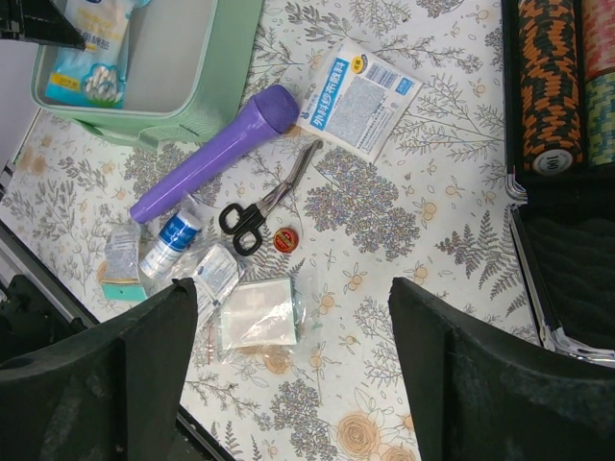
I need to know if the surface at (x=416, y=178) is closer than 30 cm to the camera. no
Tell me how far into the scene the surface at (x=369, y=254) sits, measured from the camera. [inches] About 15.9 in.
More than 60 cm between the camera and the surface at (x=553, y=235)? no
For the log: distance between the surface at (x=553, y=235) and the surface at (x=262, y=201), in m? Somewhere around 0.273 m.
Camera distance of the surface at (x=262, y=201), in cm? It's about 45.1 cm away.
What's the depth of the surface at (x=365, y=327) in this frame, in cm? Close to 39.7 cm.
